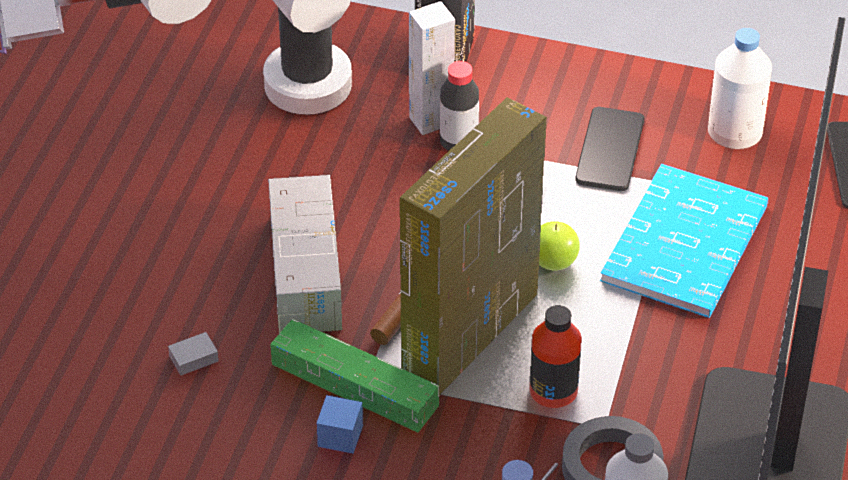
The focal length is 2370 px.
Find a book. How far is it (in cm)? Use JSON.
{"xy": [684, 240], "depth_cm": 287.4}
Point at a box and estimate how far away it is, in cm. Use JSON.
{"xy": [355, 375], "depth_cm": 269.7}
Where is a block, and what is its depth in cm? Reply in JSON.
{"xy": [193, 353], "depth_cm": 274.6}
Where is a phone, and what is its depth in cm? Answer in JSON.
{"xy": [609, 149], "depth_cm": 299.4}
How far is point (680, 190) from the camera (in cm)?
293.4
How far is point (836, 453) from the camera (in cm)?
265.4
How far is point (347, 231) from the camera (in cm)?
290.7
